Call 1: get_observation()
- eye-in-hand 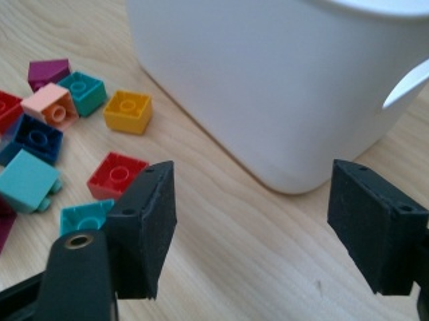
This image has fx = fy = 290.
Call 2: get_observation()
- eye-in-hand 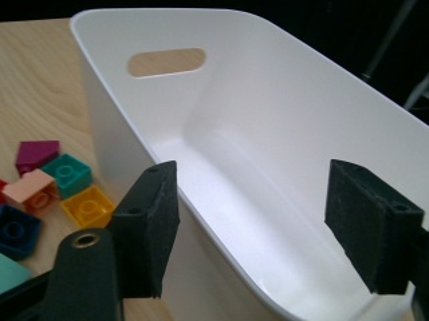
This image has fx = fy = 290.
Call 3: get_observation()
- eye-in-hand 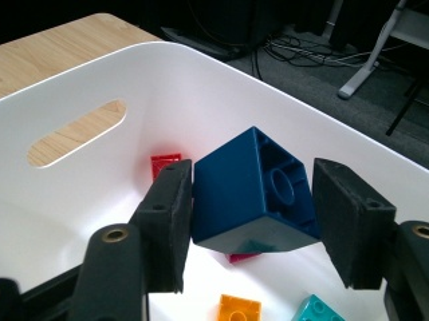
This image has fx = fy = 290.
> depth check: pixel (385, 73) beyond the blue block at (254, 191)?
Yes
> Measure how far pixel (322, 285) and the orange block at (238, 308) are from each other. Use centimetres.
8.3
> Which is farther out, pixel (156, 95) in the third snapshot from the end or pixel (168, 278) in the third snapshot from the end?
pixel (156, 95) in the third snapshot from the end
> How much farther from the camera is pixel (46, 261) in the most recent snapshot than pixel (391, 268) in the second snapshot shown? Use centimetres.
16.5
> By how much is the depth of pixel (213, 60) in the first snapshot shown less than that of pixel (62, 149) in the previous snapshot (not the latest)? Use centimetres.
11.6
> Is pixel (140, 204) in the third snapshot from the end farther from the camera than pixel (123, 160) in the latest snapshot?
No
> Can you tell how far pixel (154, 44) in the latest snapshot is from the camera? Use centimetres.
22.7
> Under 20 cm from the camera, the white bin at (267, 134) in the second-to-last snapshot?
No
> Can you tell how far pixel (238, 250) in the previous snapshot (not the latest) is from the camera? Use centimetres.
26.3
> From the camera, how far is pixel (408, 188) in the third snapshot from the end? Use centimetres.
24.3
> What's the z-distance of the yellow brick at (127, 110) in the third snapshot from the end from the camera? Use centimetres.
25.8
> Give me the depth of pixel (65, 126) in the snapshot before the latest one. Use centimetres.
34.0
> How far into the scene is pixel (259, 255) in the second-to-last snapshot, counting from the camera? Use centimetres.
26.4
